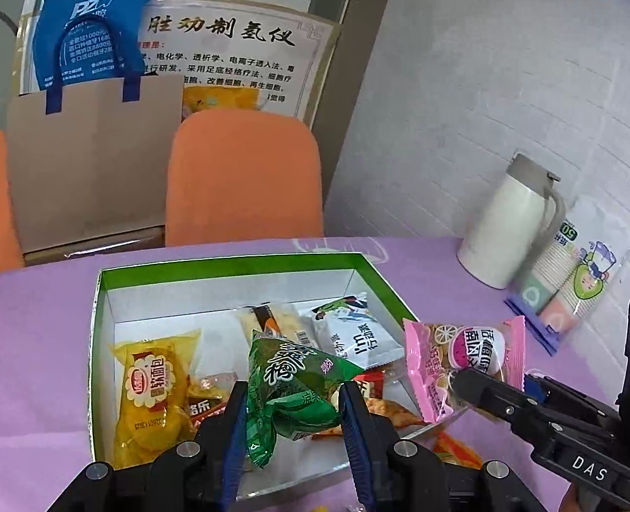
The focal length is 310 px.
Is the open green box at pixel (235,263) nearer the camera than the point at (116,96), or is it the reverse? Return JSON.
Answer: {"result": "open green box at pixel (235,263)"}
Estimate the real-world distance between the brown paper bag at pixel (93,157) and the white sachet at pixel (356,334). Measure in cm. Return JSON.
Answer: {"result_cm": 65.3}
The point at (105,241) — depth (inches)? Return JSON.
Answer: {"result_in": 25.2}
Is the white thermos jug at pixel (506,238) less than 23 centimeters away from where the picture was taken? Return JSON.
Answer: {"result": false}
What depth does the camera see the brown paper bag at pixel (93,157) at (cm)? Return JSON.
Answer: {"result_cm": 53.6}
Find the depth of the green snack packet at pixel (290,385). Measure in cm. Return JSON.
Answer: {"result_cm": 10.0}
